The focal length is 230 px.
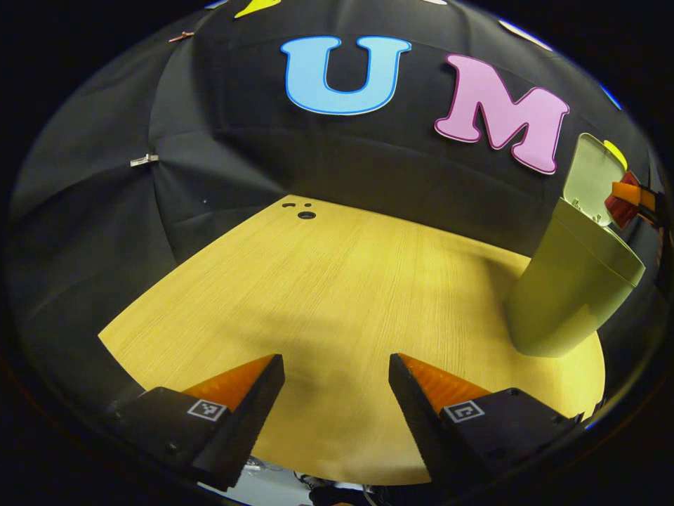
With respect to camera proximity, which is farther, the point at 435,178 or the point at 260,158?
the point at 260,158

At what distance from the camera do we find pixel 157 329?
0.275 metres

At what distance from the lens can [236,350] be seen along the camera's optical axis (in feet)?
0.923

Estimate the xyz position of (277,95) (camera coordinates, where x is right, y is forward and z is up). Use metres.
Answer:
(-0.164, 0.460, 0.492)

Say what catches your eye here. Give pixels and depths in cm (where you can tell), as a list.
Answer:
- counter (340, 282): 43.5 cm
- bin (573, 289)

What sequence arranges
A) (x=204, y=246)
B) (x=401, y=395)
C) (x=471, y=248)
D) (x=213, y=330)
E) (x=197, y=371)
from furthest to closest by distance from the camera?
(x=204, y=246), (x=471, y=248), (x=213, y=330), (x=197, y=371), (x=401, y=395)

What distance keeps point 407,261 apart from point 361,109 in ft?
1.461

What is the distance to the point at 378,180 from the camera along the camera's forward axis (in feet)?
1.968

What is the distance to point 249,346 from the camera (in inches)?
11.44

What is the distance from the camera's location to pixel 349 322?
1.156 ft

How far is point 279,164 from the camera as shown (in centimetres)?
64.5

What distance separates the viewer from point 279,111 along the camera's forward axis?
0.497 metres

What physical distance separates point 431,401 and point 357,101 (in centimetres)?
62.2

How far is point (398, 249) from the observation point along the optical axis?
1.818 ft

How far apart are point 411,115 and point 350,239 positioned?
39.7 centimetres

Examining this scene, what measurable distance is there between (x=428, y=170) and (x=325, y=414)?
626 millimetres

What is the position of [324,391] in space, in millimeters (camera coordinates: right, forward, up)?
(-18, 244, -207)

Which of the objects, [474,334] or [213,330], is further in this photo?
[474,334]
